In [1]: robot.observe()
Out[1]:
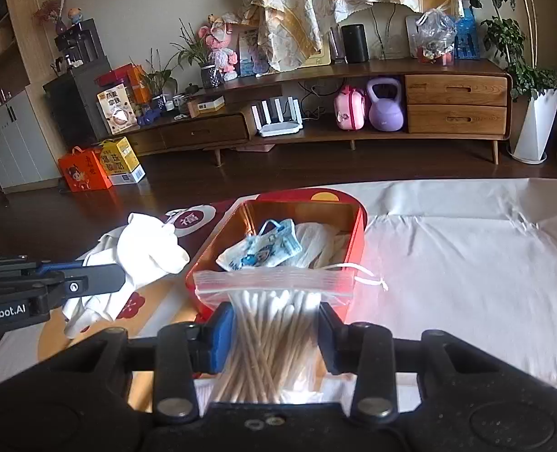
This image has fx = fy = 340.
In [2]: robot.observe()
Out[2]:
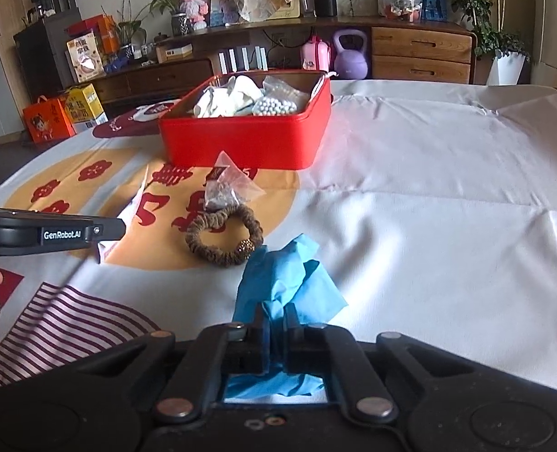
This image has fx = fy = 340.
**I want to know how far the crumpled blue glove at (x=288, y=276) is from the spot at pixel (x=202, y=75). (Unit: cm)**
180.7 cm.

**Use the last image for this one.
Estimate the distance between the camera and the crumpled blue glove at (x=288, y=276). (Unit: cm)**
14.0 cm.

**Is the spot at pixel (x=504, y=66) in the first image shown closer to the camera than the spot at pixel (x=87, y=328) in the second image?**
No.

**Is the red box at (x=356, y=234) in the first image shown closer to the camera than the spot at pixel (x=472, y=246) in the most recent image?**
No.

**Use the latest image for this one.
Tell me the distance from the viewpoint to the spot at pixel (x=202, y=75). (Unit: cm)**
168.4 cm.

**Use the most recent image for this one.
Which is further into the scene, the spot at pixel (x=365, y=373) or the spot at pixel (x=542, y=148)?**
The spot at pixel (x=542, y=148).

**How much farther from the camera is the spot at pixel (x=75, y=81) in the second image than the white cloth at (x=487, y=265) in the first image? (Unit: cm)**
154.0 cm.

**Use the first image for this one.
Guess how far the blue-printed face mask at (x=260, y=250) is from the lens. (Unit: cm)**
41.9 cm.

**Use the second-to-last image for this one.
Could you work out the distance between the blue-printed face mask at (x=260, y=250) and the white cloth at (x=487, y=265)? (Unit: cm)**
29.3 cm.

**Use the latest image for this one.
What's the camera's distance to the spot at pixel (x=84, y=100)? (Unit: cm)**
179.0 cm.

